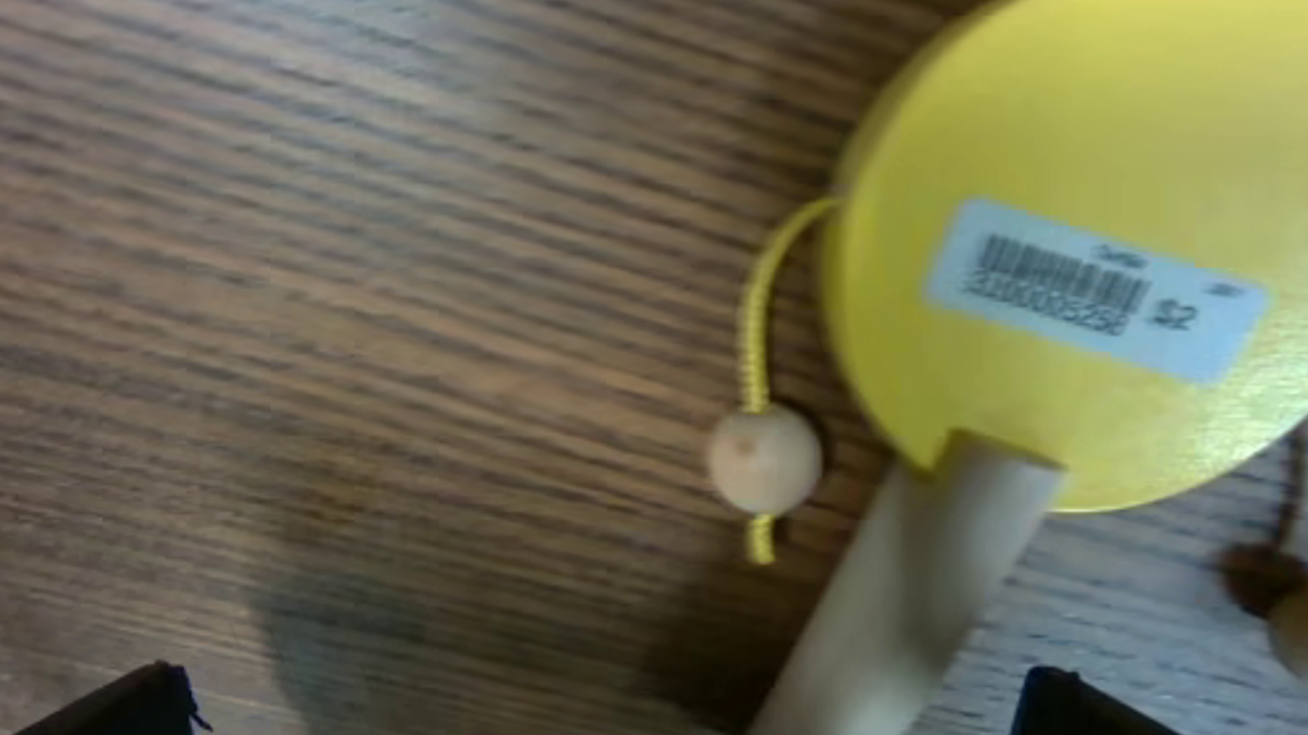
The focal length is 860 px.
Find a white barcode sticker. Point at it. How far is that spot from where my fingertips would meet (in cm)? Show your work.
Where the fingertips would meet: at (600, 708), depth ≈ 9.5 cm
White barcode sticker: at (1036, 274), depth ≈ 7.5 cm
Forward = object depth - fingertip depth = 7.5 - 9.5 = -2.0 cm
Right of the fingertips ≈ 3.9 cm
Down from the fingertips ≈ -4.5 cm
Straight-line distance = √(forward² + right² + down²) = √((-2.0)² + 3.9² + (-4.5)²) = 6.3 cm
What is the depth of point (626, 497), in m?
0.100
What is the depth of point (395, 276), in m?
0.091
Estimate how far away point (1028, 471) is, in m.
0.081
